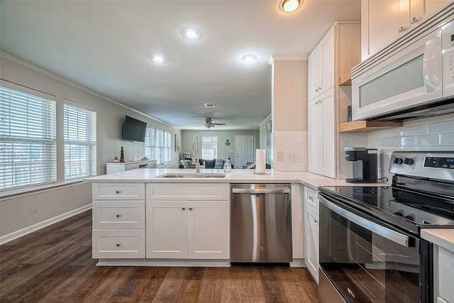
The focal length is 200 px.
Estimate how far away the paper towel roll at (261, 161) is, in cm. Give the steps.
Edges: (261, 148), (260, 174)
Real span ~ 29.3 cm
Span in pixels = sqrt((261 - 260)**2 + (174 - 148)**2) = 26 px
Depth = focal length * real span / span in pixels = 200 * 29.3 / 26 = 225.4 cm
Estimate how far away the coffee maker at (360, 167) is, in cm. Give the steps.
Edges: (362, 147), (362, 182)
Real span ~ 28.6 cm
Span in pixels = 182 - 147 = 35 px
Depth = focal length * real span / span in pixels = 200 * 28.6 / 35 = 163.4 cm
